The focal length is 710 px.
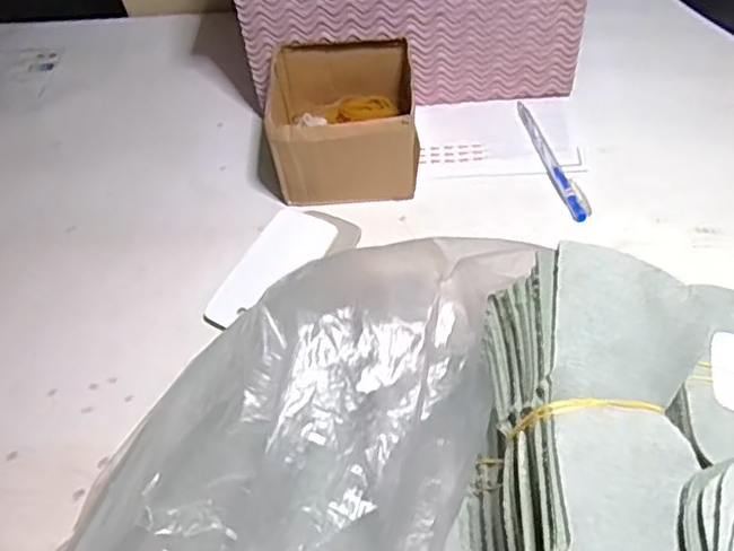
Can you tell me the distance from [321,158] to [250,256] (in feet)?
0.281

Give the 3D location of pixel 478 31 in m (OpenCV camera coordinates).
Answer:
(0.085, -0.187, 0.545)

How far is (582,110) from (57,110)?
0.466 m

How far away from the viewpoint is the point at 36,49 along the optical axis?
0.708 meters

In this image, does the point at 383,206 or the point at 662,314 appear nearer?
the point at 662,314

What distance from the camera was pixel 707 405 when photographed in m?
0.297

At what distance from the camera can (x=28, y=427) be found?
17.72 inches

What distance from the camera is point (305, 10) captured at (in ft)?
1.750

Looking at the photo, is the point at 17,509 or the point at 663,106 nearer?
the point at 17,509

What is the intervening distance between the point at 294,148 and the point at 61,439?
0.242 metres

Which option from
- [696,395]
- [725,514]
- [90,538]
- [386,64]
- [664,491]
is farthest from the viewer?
[386,64]

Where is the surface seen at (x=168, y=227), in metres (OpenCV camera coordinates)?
(-0.152, -0.037, 0.544)

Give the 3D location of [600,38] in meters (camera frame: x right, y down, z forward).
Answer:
(0.209, -0.212, 0.637)

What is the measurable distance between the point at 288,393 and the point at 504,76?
0.389m

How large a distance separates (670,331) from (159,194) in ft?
1.327

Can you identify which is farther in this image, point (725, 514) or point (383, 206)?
point (383, 206)

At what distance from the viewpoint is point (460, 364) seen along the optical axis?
0.309 meters

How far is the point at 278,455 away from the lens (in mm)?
274

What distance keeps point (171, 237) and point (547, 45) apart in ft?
1.070

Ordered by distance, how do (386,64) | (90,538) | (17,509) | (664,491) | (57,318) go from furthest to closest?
(386,64)
(57,318)
(17,509)
(90,538)
(664,491)

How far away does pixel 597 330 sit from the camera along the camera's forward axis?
0.308m

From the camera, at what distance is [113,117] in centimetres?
63.6

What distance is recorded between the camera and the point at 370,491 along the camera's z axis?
278 mm
